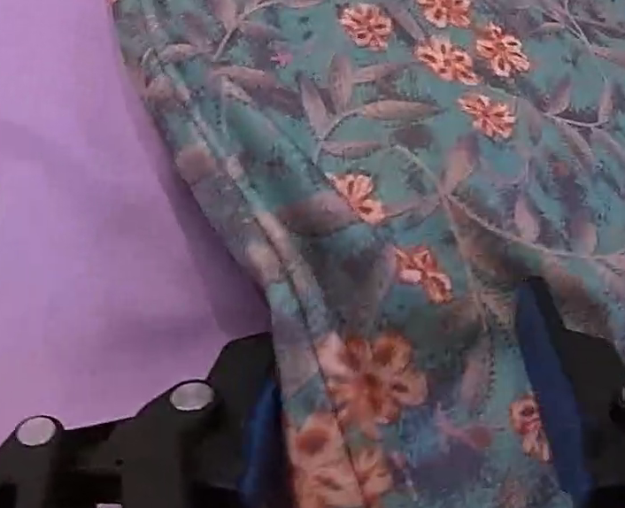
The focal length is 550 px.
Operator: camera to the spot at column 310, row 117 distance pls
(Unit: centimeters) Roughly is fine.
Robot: The camera is 14 centimeters from the spot at column 310, row 117.
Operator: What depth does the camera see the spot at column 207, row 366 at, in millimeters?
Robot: Approximately 123 millimeters.
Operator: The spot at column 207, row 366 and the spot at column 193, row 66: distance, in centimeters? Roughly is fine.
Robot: Looks like 7 centimeters.
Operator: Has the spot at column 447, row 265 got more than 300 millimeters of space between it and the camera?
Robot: No
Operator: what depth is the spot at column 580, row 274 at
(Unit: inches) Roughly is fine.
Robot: It's roughly 5 inches from the lens.
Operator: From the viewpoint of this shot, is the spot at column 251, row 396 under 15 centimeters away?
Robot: Yes
